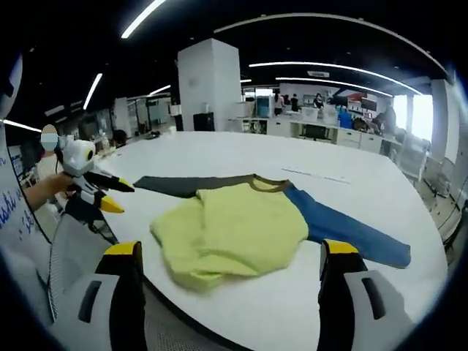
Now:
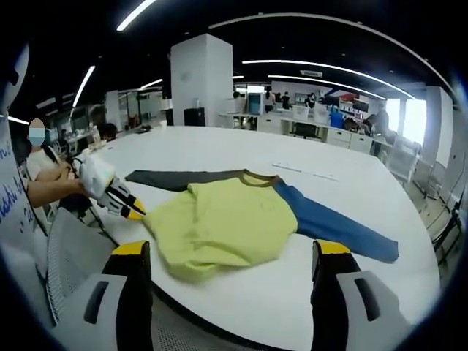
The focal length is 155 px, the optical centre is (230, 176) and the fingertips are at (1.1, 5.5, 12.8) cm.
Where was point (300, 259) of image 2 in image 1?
[310, 266]
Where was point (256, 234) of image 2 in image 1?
[265, 242]
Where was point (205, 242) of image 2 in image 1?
[211, 250]
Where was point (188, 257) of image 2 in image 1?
[193, 265]
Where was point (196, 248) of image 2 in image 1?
[202, 256]
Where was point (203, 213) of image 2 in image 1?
[211, 220]
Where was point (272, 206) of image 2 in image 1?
[282, 212]
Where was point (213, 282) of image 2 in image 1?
[220, 292]
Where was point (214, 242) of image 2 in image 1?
[220, 250]
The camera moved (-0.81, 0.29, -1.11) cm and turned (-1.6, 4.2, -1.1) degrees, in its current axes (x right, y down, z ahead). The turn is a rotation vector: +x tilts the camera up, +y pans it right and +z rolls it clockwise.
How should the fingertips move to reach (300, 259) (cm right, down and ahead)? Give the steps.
Match in image 1: (310, 266)
Lens distortion: too large to triangulate
Depth ≈ 24.5 cm
Right of the camera ≈ 13.7 cm
Down from the camera ≈ 16.0 cm
From the fingertips = (right, down, depth) - fingertips = (13.7, 16.0, 24.5) - (1.1, 5.5, 12.8) = (12.6, 10.5, 11.7) cm
Between the fingers? no
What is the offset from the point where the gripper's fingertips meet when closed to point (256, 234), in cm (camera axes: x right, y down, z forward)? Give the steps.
Match in image 1: (265, 242)
Lens distortion: small
Without the rotation = (265, 242) rotated by (1.6, -4.2, 1.1) degrees = (252, 237)
Disparity in x = 252 - 256 = -4 px, too small to triangulate
Depth ≈ 28.6 cm
Right of the camera ≈ 5.1 cm
Down from the camera ≈ 11.5 cm
From the fingertips = (right, down, depth) - fingertips = (5.1, 11.5, 28.6) - (1.1, 5.5, 12.8) = (4.0, 6.0, 15.8) cm
Between the fingers? no
